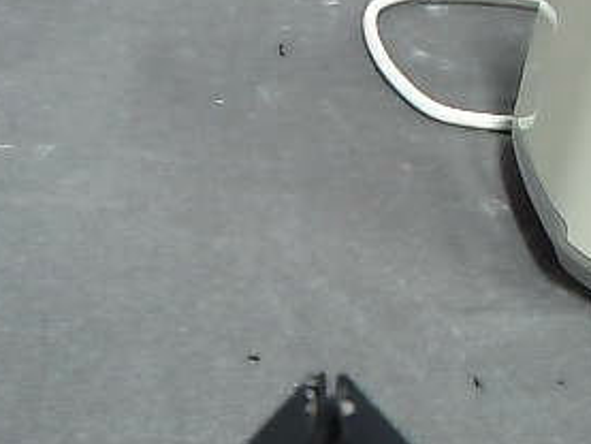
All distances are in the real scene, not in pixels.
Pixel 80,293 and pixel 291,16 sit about 27.9 centimetres from each other.
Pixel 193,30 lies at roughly 53.8 centimetres from the camera.
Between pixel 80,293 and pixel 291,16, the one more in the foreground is pixel 80,293.
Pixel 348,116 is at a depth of 46.6 centimetres.
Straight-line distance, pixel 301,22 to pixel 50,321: 28.8 centimetres.
